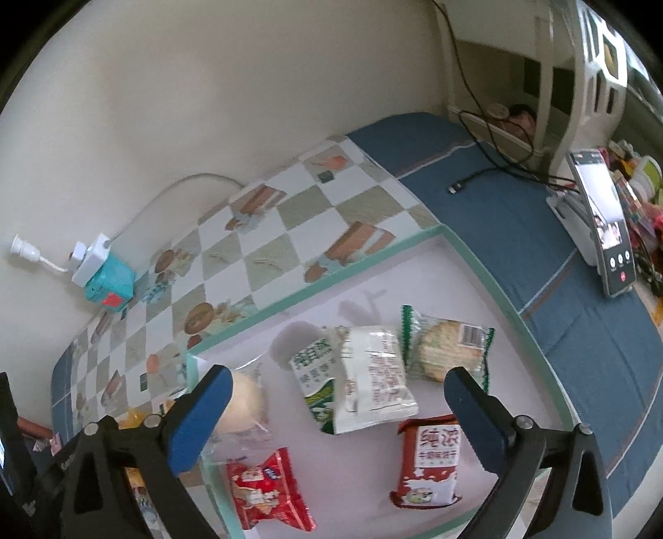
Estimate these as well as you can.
Q1. I need to know if the pale round bun seen at x=244, y=400 is closer than 24 cm to the camera. Return a boolean.
A1. true

Q2. Which is more close to camera, pixel x=523, y=421 or the red milk-biscuit pack seen at x=429, y=460?
A2. pixel x=523, y=421

Q3. Identify whichever of pixel x=174, y=200 and the red snack bag seen at x=265, y=489 lies farther from the camera.
A3. pixel x=174, y=200

Q4. For the log: distance between the green cracker pack seen at x=447, y=348 and the red snack bag seen at x=265, y=489 (centimetres)?
A4. 17.7

Q5. Checking: how far is the green cracker pack seen at x=447, y=348 from my camera right now (centimetres)?
A5. 17.5

Q6. Checking: how far is pixel x=376, y=198 from my camera right now (centimetres)?
A6. 29.5

Q7. quick q: pixel x=467, y=234 under 13 cm from the cam? Return a boolean.
A7. false

